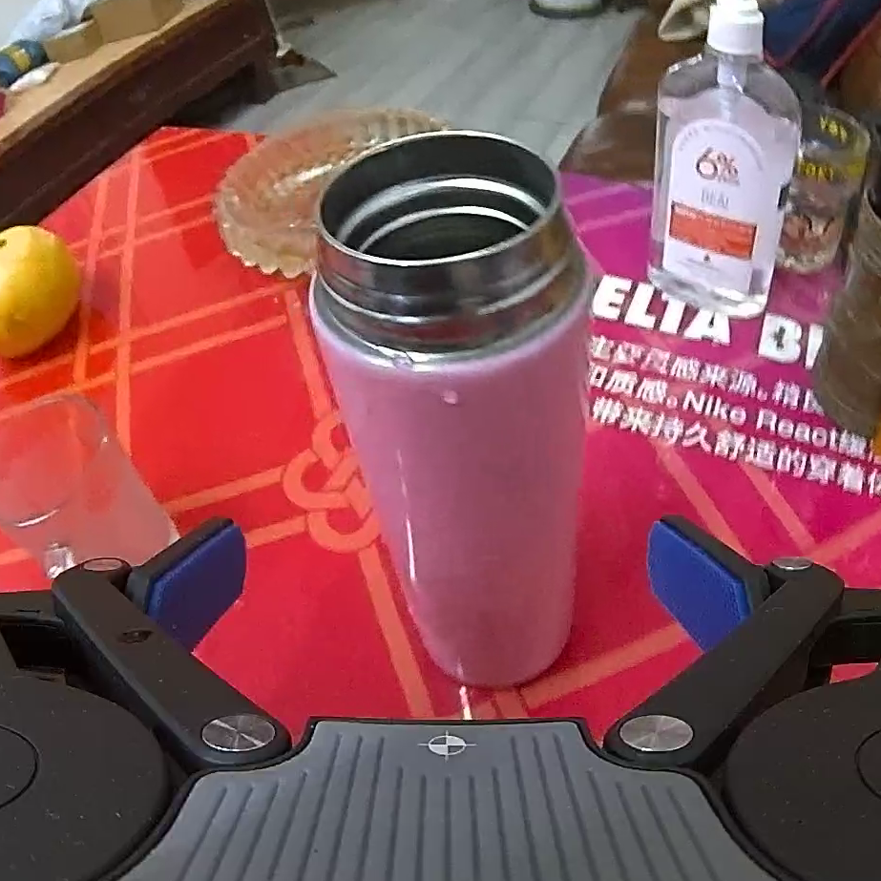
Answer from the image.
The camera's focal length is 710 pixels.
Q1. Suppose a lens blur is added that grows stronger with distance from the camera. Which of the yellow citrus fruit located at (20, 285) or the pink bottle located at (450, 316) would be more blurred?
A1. the yellow citrus fruit

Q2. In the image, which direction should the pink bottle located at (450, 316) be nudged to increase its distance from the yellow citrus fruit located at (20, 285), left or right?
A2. right

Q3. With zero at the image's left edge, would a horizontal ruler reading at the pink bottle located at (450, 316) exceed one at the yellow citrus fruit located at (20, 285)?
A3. yes

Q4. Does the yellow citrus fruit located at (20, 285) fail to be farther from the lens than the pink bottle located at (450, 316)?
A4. no

